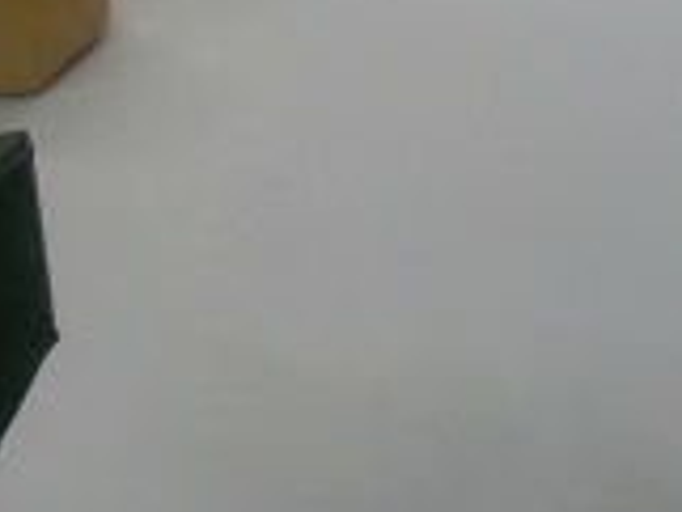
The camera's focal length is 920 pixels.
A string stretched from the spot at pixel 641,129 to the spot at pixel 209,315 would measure 5.5 inches.
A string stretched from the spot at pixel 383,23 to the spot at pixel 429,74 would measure 1.5 inches.
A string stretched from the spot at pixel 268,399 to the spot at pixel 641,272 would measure 3.8 inches.
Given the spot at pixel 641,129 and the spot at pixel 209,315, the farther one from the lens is the spot at pixel 641,129.
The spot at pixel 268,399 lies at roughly 8.1 inches from the camera.
